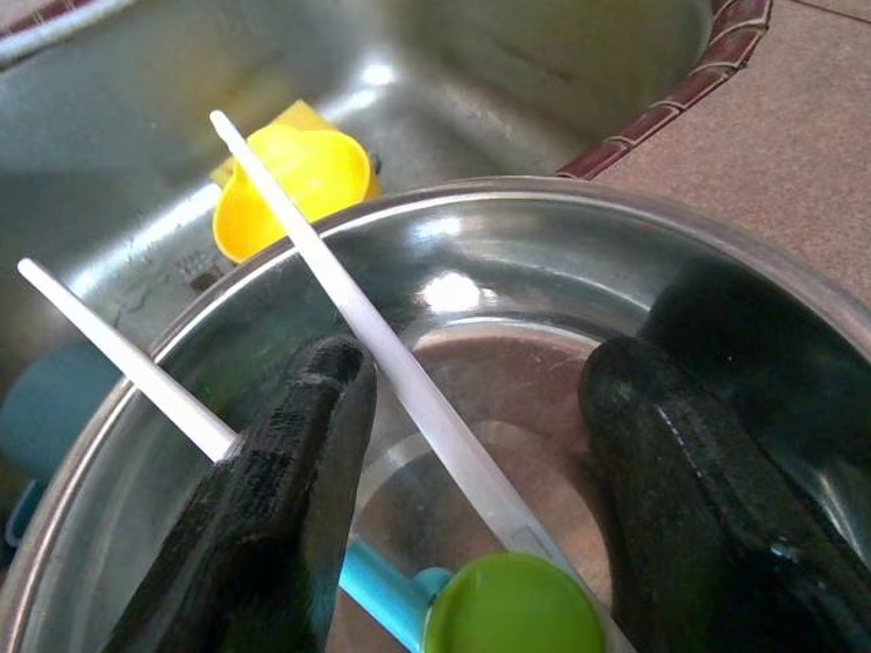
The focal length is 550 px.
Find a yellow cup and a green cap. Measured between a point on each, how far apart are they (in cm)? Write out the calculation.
Yellow cup: at (321, 166), depth ≈ 35.1 cm
Green cap: at (509, 601), depth ≈ 7.7 cm
Gap in the image plane ≈ 16.5 cm
Depth gap = 35.1 - 7.7 = 27.4 cm
Straight-line distance = √(gap in the image plane² + depth gap²) = √(16.5² + 27.4²) = 32.0 cm
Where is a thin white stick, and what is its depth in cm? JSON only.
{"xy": [198, 422], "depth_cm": 11.7}
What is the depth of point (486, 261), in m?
0.13
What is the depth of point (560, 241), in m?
0.12
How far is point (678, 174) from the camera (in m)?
0.14
